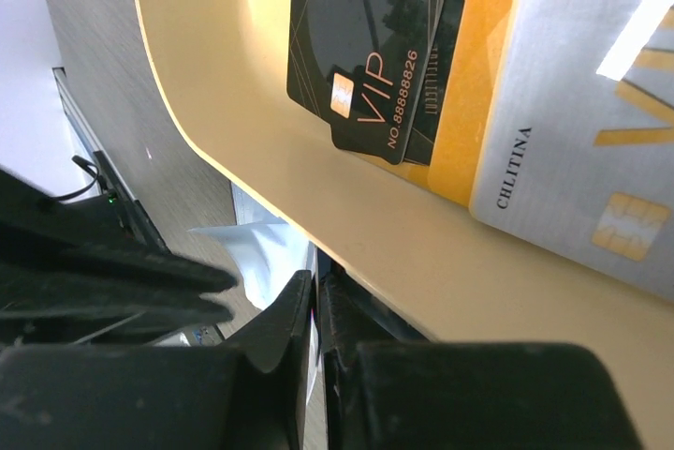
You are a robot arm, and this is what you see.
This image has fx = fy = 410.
For the tan tray near (479, 288) to end up at the pale grey-white credit card near (600, 175), does it shift right or left?
1. right 2. left
=> 1. right
The direction from the tan tray near (479, 288) to the pale grey-white credit card near (600, 175) in the image: down or up?
1. up 2. down
=> 1. up
